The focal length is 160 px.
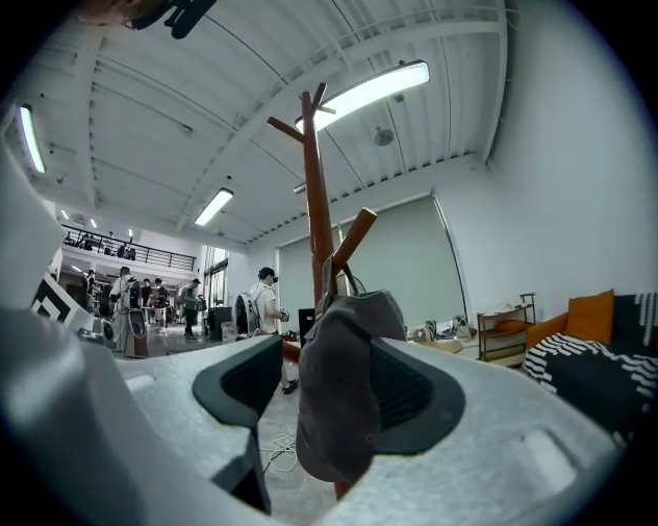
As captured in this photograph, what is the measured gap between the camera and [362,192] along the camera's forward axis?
2.591 meters

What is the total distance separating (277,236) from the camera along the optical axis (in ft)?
11.712

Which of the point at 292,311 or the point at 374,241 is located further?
the point at 292,311

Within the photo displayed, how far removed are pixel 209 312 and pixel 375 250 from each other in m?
4.361

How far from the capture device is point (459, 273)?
1.843m

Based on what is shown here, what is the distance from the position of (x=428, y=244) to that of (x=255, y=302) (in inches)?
96.53

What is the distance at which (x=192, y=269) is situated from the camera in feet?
18.616

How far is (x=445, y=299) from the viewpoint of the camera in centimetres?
192.5

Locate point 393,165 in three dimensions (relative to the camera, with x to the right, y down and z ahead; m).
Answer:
(0.960, -1.462, 2.046)

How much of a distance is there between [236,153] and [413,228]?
264.5 centimetres

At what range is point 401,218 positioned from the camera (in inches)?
95.21

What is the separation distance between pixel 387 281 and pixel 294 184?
6.949 ft

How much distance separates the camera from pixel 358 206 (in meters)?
2.619

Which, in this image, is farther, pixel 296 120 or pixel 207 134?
pixel 207 134

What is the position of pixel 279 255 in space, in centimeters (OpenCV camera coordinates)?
(-121.5, -17.9, 376.7)

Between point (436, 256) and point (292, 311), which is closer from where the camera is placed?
point (436, 256)

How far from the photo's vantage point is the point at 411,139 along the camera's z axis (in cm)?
158.2

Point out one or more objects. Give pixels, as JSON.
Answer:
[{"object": "cap", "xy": [344, 394]}]
